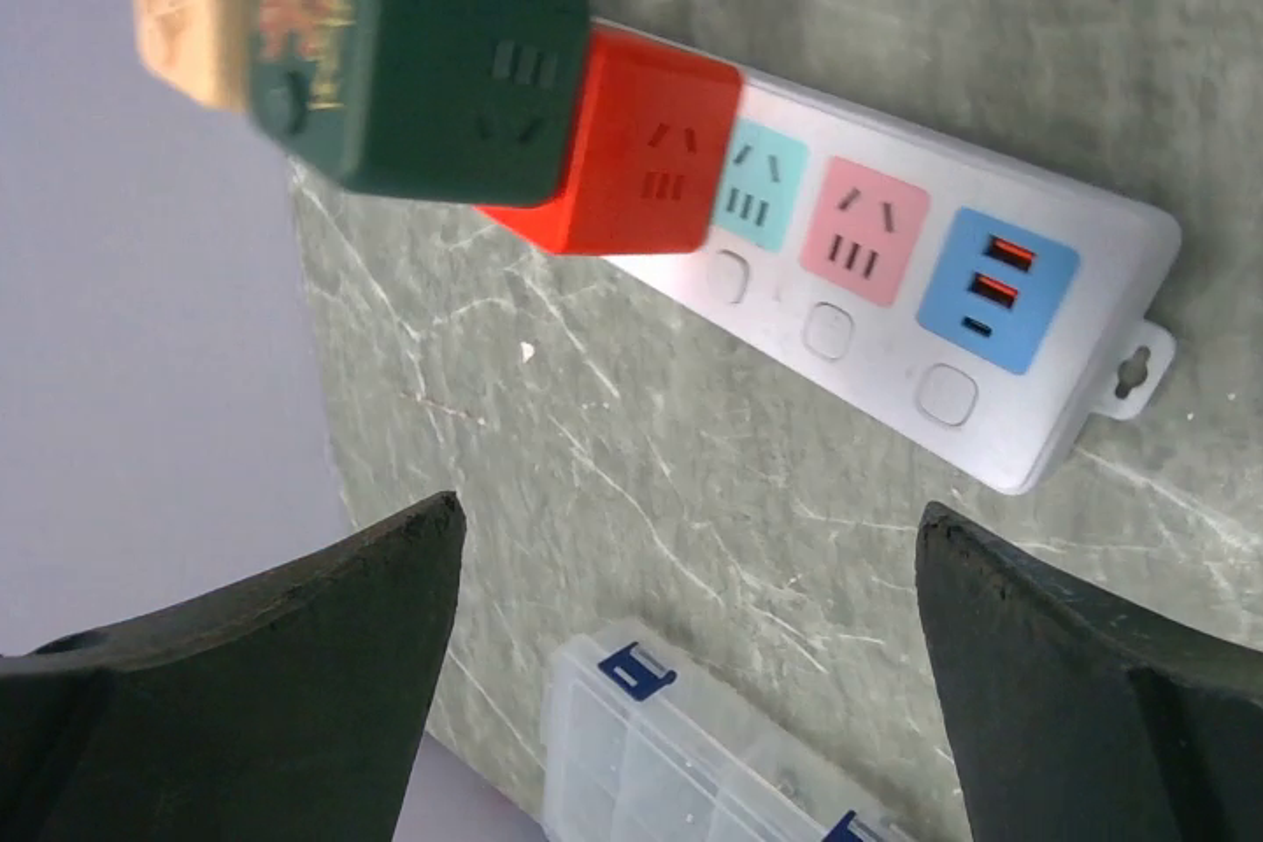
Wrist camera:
1. one word, left or right: which side of the white power strip at (927, 271) is the green cube adapter at (414, 92) on in the picture?
Left
2. Is the white power strip at (927, 271) less than 5 cm wide? Write 1 for yes and 0 for no.
0
3. For the green cube adapter at (414, 92) to reach the white power strip at (927, 271), which vertical direction in the image does it need to move?
Down
